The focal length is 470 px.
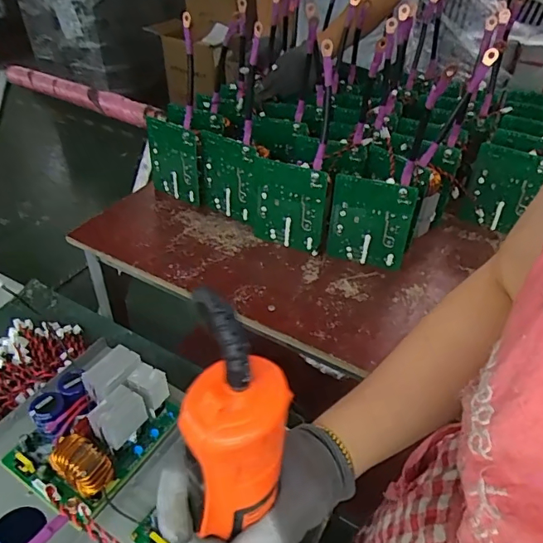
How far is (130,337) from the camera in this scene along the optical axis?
733 mm

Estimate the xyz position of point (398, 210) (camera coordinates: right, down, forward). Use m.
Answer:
(0.191, -0.091, 0.713)

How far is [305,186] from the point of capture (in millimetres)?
735

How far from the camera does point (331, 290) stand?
28.98 inches

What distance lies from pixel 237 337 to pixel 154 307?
1397mm

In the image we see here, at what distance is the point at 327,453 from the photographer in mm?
296

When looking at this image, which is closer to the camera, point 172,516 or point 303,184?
point 172,516

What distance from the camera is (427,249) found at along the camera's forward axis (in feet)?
2.715

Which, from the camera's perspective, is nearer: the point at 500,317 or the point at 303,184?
the point at 500,317

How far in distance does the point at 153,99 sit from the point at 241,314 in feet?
7.341

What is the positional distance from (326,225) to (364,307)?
150 mm

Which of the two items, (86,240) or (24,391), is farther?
(86,240)

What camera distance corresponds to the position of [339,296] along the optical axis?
2.382 ft

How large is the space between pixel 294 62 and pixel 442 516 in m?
0.804

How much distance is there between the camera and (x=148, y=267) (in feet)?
2.499

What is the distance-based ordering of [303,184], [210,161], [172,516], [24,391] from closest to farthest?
[172,516] < [24,391] < [303,184] < [210,161]

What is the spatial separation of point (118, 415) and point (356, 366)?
30.7 centimetres

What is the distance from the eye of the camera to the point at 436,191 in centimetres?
77.6

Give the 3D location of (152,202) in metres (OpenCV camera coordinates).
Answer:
(-0.224, -0.130, 0.895)

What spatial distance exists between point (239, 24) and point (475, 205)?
51.6cm

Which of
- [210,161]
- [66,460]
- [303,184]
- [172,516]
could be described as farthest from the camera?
[210,161]

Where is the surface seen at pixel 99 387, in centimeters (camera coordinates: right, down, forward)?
(-17.8, 12.0, 48.9)

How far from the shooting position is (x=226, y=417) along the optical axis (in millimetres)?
190
